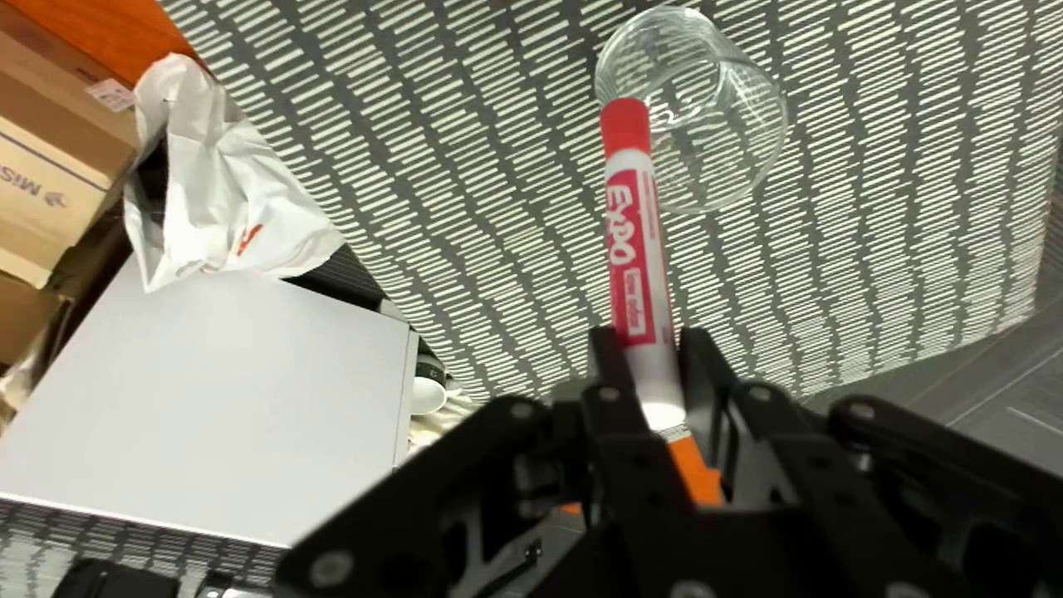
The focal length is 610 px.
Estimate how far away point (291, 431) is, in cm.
85.0
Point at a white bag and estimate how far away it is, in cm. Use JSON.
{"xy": [245, 223], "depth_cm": 82.8}
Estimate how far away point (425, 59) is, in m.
0.340
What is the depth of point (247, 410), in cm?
83.4
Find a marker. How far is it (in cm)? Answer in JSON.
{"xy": [640, 300], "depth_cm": 17.4}
